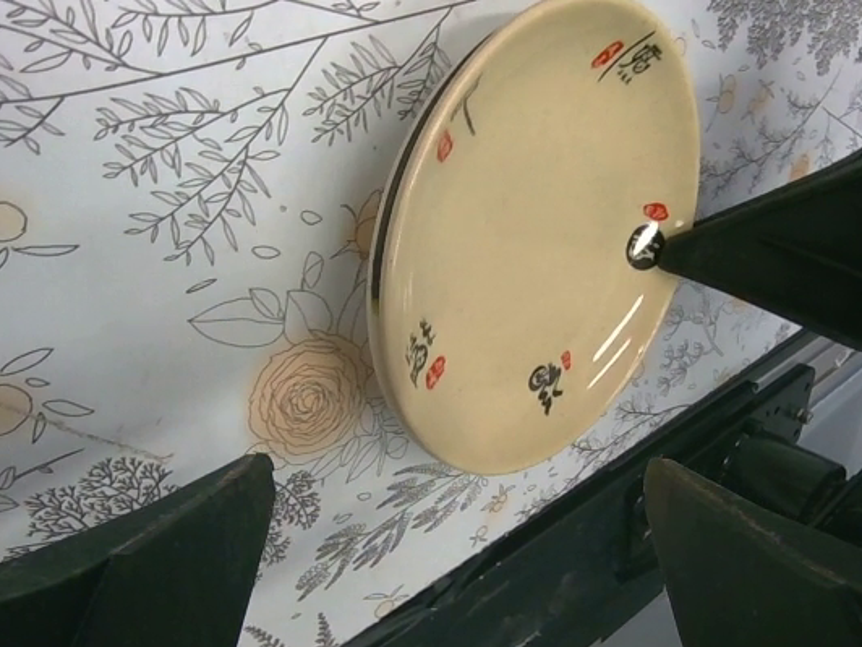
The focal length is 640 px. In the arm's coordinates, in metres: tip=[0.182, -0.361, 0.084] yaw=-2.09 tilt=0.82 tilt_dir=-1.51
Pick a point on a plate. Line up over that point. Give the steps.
Plate: at (533, 244)
Going straight down, the gripper lands at: (317, 383)
Offset right in the picture ≈ 0.081 m
Offset up in the picture ≈ 0.031 m
Picture right, in the arm's axes = (cos(yaw), sin(yaw)) = (cos(-2.09), sin(-2.09)) = (-0.496, -0.868)
Picture up, in the arm's axes = (-sin(yaw), cos(yaw)) = (0.868, -0.496)
Move = offset right * picture right + offset up * picture up = 0.081 * (-0.496, -0.868) + 0.031 * (0.868, -0.496) = (-0.013, -0.086) m
New position = tip + move = (0.182, -0.361) + (-0.013, -0.086) = (0.169, -0.447) m
Distance to move = sqrt((-0.013)^2 + (-0.086)^2) = 0.087 m
Lined up before the move (within 0.02 m)? 0.087 >= 0.02, so no
